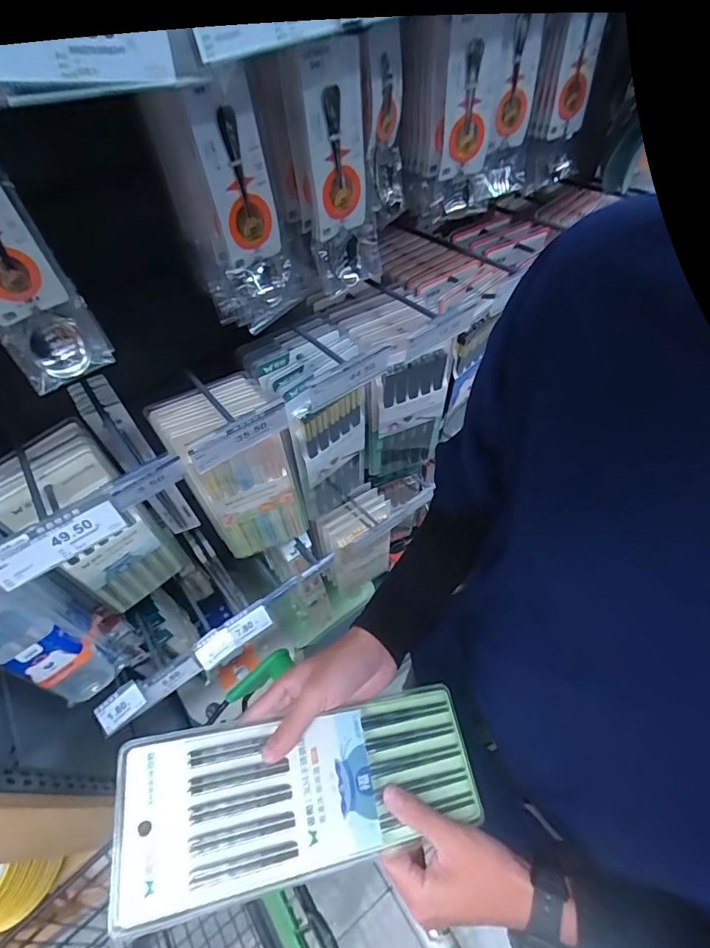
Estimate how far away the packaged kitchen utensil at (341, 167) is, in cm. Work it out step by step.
Endpoints: (325, 42), (349, 292)
Real size ≈ 24.1 cm
Size in the image = √((349 − 325)² + (292 − 42)²) = 251 px
Focal length ≈ 460 px
Depth = focal length × real size ÷ size in the image = 460 × 24.1 ÷ 251 = 44.2 cm
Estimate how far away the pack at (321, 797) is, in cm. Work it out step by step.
Endpoints: (112, 846), (462, 741)
Real size ≈ 29.0 cm
Size in the image = √((462 − 112)² + (846 − 741)²) = 365 px
Depth = focal length × real size ÷ size in the image = 460 × 29.0 ÷ 365 = 36.5 cm
